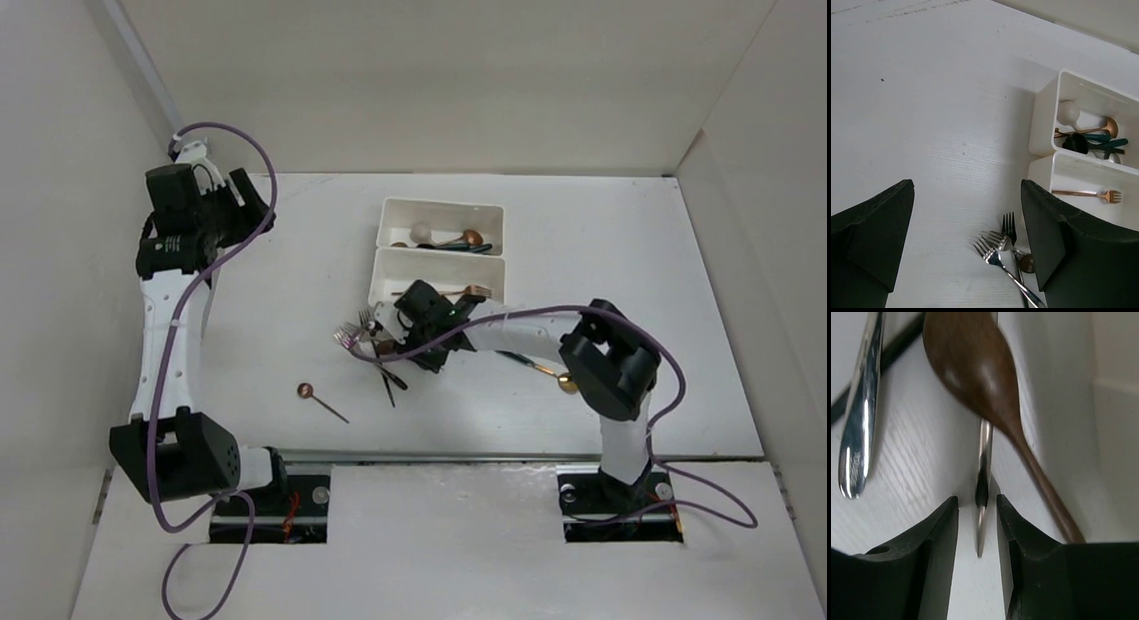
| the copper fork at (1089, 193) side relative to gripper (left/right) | Right |
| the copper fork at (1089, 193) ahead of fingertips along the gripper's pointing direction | 179 millimetres |
